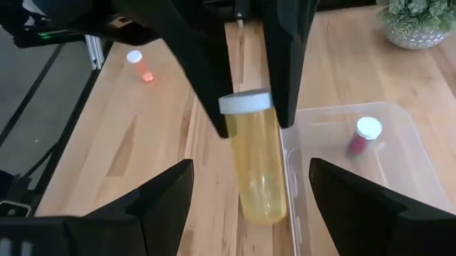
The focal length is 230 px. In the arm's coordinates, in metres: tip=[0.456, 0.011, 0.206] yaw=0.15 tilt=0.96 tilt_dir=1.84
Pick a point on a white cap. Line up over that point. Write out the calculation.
White cap: pixel (247, 102)
Spot straight below the gripper: (255, 166)
Error right in the picture: about 0.000 m
Error up in the picture: about 0.019 m
Picture right, in the arm's axes = (cos(yaw), sin(yaw)) = (cos(0.15), sin(0.15)) = (0.989, 0.149)
Picture up, in the arm's axes = (-sin(yaw), cos(yaw)) = (-0.149, 0.989)
Move = error right * picture right + error up * picture up = 0.000 * (0.989, 0.149) + 0.019 * (-0.149, 0.989) = (-0.003, 0.019) m
New position = tip + move = (0.456, 0.011) + (-0.003, 0.019) = (0.453, 0.030) m
Length of the move = sqrt((-0.003)^2 + 0.019^2) = 0.019 m
Already lined up (within 0.02 m)? 0.019 < 0.02, so yes
